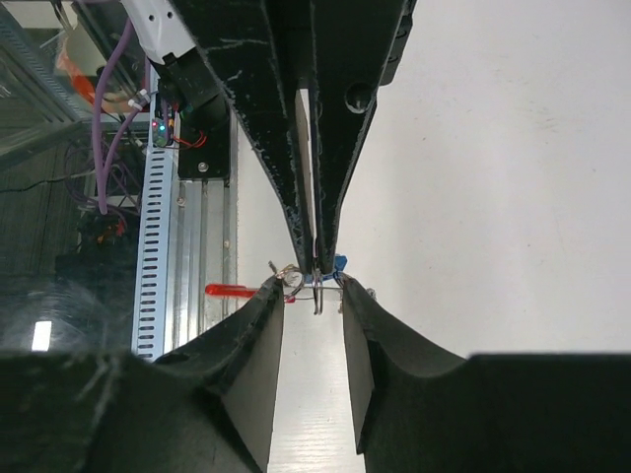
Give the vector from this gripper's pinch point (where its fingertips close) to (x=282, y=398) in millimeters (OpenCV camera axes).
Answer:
(-39, 171, 302)

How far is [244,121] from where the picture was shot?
111mm

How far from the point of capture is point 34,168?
89.0cm

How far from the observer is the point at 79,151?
0.979 metres

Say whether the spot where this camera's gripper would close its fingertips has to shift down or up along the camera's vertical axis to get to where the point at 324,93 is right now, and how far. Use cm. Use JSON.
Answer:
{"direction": "up", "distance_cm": 5.7}

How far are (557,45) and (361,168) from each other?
0.409 metres

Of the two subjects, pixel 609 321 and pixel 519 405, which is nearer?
pixel 519 405

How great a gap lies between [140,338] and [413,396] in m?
0.487

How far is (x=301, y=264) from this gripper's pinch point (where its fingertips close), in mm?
10

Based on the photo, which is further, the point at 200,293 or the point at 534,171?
the point at 534,171

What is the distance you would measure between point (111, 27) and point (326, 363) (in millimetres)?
699

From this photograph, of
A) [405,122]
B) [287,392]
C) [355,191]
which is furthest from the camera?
[405,122]

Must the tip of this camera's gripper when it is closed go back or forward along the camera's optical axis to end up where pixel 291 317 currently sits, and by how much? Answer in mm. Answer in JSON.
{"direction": "forward", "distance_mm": 329}

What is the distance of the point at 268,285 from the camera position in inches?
5.16

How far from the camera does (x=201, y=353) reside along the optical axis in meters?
0.075

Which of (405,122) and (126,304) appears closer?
(126,304)

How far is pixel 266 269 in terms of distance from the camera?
49.1 cm

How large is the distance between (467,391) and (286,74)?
90mm

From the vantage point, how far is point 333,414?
45.0 cm

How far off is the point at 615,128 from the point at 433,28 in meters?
0.325

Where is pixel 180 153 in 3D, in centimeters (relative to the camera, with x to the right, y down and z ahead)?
(-19.0, -12.0, 53.3)

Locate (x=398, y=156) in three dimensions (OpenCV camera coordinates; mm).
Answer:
(118, -119, 551)

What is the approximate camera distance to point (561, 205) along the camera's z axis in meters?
0.543

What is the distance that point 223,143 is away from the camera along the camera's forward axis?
1.772ft

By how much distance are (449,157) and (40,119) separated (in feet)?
3.089

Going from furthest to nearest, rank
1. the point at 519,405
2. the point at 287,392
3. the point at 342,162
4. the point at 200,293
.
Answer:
the point at 200,293 > the point at 287,392 > the point at 342,162 > the point at 519,405

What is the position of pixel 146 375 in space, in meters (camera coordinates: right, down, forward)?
(-0.016, 0.013, 0.036)
